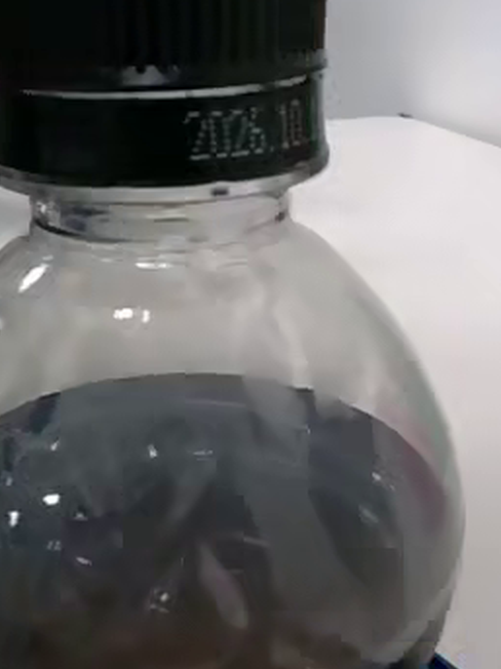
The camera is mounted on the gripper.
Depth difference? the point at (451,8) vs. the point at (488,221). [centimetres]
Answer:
30 cm
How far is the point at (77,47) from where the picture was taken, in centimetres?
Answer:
8 cm
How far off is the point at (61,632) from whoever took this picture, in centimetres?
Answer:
8 cm
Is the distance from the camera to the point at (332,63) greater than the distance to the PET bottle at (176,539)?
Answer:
Yes
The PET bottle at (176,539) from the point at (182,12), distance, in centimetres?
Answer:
5 cm
